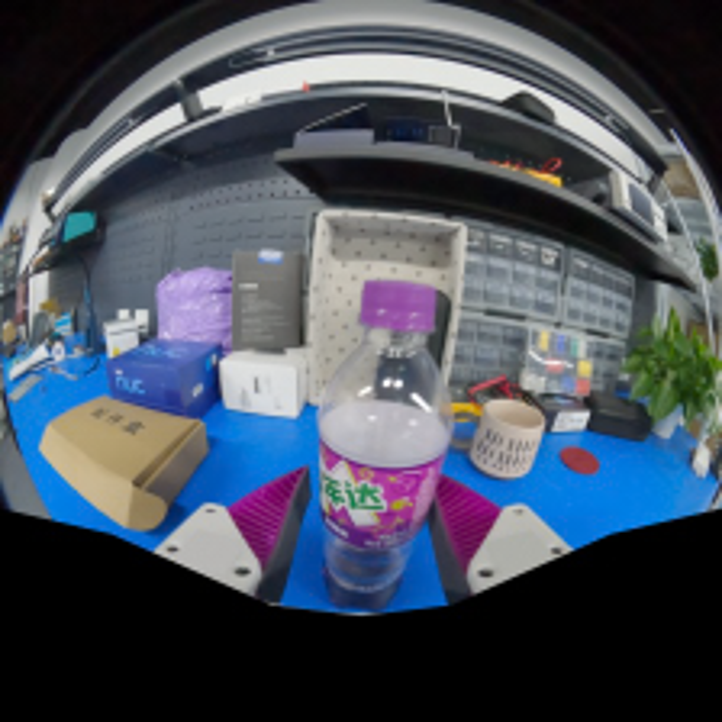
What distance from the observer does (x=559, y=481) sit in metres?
0.308

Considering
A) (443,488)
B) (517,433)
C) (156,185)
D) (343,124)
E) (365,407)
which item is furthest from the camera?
(156,185)

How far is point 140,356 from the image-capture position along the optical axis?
0.377 metres

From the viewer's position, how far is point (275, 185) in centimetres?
64.1

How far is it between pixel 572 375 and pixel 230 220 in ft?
3.155

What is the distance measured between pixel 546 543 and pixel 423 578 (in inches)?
7.42

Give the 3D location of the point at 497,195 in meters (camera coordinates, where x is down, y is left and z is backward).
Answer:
(-0.333, -0.275, -0.447)

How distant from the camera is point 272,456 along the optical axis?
14.20 inches

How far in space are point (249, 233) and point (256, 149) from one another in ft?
0.909

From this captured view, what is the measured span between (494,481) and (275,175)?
853 mm

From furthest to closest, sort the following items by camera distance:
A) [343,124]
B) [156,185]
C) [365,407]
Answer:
[156,185]
[343,124]
[365,407]

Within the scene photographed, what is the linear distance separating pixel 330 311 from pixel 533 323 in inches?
16.62

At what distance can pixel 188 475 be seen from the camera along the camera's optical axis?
273 mm

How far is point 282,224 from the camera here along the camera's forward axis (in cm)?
67.4

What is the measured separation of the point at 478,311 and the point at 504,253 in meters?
0.135

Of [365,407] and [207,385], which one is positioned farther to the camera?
[207,385]

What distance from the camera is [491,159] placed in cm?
55.2

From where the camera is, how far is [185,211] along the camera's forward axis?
67.9 cm

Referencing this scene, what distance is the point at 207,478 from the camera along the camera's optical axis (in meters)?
0.292

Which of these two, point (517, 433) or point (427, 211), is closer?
point (517, 433)

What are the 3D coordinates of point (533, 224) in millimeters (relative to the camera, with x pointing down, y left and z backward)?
(-368, -465, -591)

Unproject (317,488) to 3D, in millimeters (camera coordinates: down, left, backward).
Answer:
(154, 53, -310)

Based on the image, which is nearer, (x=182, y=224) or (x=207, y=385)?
(x=207, y=385)
